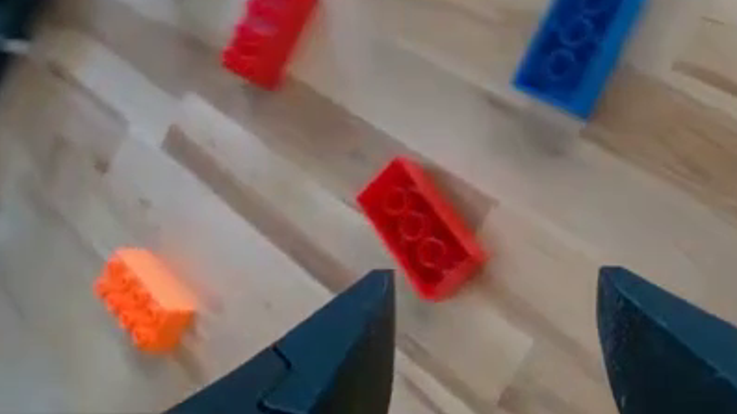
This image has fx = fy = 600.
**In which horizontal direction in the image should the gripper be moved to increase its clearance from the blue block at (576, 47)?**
Left.

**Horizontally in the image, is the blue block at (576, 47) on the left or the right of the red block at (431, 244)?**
Right.

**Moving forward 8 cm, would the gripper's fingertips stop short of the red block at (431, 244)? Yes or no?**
Yes.

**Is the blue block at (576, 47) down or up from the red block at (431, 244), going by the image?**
Up.

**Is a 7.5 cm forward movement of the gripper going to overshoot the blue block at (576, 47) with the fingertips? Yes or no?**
No.

